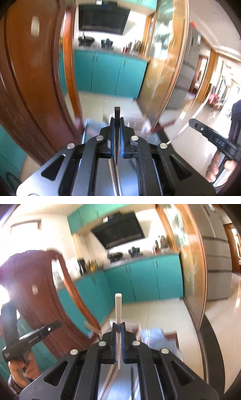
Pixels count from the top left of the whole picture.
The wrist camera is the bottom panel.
Checking: how far is pixel (x=124, y=364) from my camera right now?
(A) 0.32 m
(B) 0.57 m
Answer: (A)
Camera-to-pixel (x=144, y=313) range?
(A) 0.84 m
(B) 1.33 m
Answer: (B)
3 m: is pixel (x=152, y=294) farther than that from the camera?
(A) Yes
(B) No
Answer: (B)
